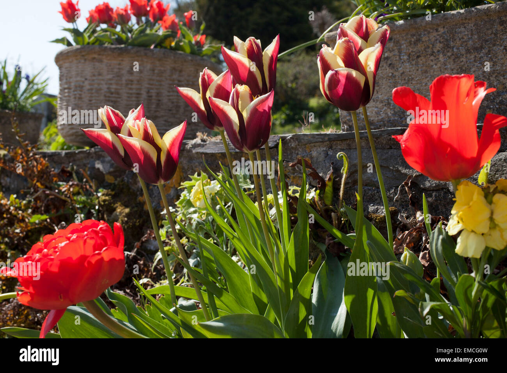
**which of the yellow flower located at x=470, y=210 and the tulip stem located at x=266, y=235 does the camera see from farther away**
tulip stem

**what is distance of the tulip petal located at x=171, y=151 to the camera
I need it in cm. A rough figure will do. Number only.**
56

